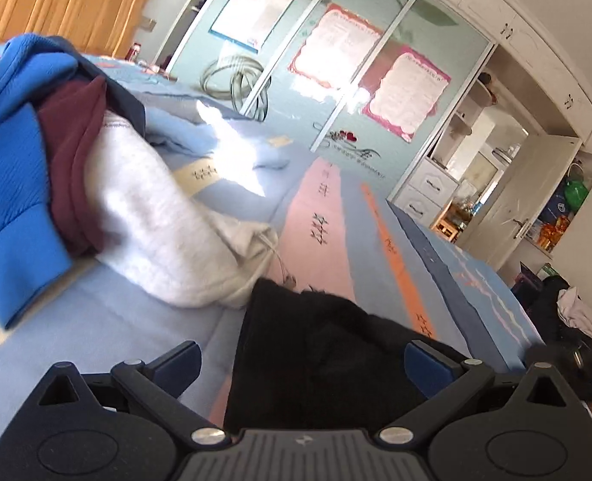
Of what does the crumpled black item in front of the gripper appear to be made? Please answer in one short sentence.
It appears to be made of fabric.
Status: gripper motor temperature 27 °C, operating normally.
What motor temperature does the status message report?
27 °C
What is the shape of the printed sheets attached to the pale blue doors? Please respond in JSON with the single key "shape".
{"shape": "rectangular"}
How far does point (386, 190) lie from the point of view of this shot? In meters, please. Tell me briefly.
The depth of point (386, 190) is 2.341 m.
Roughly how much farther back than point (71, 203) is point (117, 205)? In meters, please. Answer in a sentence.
The additional distance from the camera to point (117, 205), beyond point (71, 203), is 0.035 m.
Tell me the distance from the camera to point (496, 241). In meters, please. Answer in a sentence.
From the look of it, point (496, 241) is 2.532 m from the camera.
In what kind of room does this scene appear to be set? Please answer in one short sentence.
The scene appears to be set in a bedroom.
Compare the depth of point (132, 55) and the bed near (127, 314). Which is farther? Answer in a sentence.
Comparing how far point (132, 55) and the bed near (127, 314) are from the camera, the farther is point (132, 55).
